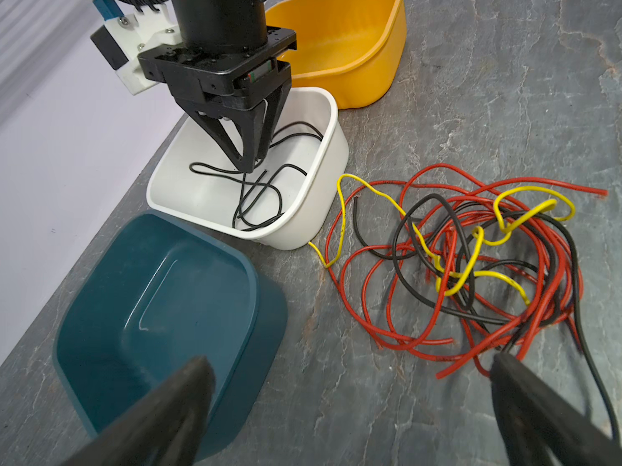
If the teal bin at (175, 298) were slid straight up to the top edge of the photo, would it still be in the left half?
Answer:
Yes.
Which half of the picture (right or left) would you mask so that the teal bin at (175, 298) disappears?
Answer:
Left.
